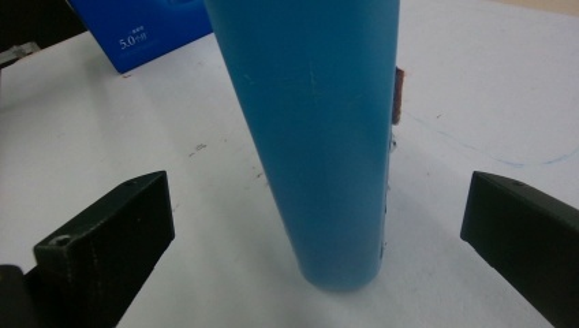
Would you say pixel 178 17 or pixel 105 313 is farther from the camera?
pixel 178 17

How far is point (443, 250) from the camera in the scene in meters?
0.155

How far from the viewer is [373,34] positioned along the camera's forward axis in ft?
0.203

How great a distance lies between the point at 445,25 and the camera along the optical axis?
30.4cm

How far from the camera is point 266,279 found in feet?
0.530

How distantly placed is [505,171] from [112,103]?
360mm

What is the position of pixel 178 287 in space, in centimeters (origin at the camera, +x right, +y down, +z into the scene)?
(-6.3, 7.0, 16.8)

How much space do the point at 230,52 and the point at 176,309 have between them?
0.482 ft

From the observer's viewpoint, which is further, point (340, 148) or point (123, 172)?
point (123, 172)

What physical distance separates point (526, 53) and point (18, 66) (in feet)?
2.124

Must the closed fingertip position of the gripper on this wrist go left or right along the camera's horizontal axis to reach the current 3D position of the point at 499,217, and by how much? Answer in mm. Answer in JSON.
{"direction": "right", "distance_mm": 48}

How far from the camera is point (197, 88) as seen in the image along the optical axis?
0.309 m

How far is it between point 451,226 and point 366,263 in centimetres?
6.5

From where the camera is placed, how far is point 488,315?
13.3 centimetres

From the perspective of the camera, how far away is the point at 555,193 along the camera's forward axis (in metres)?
0.165

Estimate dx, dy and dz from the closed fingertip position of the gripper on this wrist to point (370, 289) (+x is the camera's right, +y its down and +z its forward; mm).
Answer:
(32, 57, 36)

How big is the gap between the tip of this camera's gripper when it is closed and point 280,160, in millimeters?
30

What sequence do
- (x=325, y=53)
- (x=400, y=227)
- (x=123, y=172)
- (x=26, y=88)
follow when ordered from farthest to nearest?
(x=26, y=88) > (x=123, y=172) > (x=400, y=227) > (x=325, y=53)

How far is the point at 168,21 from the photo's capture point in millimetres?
360

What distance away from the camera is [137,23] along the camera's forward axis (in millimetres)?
342

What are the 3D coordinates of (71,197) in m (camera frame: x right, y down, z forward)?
(-0.172, 0.027, 0.234)

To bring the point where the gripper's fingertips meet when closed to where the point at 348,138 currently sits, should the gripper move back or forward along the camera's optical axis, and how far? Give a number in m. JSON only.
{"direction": "back", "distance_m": 0.034}

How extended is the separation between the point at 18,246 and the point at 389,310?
25.0 centimetres

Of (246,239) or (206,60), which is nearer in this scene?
(246,239)

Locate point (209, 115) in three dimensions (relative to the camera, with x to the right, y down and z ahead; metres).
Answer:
(-0.073, -0.044, 0.273)

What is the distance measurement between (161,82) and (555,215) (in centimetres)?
34.8

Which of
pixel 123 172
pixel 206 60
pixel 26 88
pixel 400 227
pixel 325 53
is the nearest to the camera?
pixel 325 53
